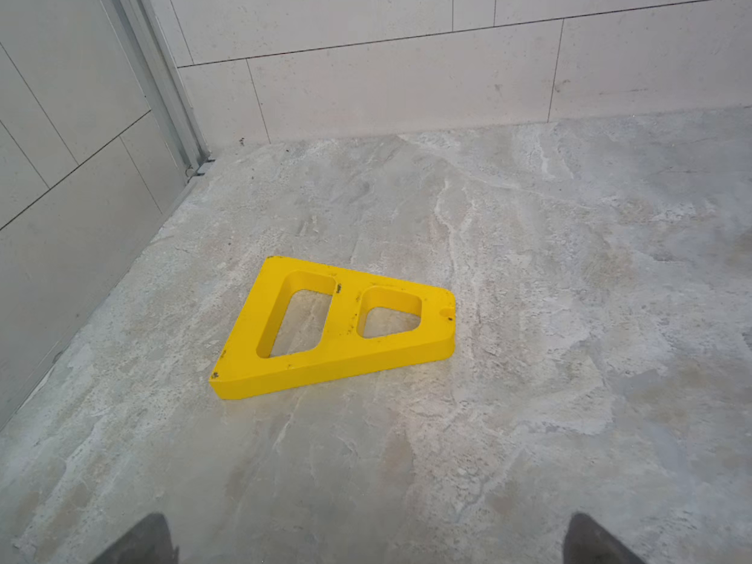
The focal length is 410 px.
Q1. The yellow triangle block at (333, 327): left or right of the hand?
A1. left

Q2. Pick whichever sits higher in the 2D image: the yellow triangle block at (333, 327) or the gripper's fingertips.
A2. the yellow triangle block at (333, 327)

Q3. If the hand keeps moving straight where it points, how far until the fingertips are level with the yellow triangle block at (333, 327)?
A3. 4.9 in

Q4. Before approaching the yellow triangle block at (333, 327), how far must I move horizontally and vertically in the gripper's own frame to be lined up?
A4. left 0.8 in, down 1.0 in

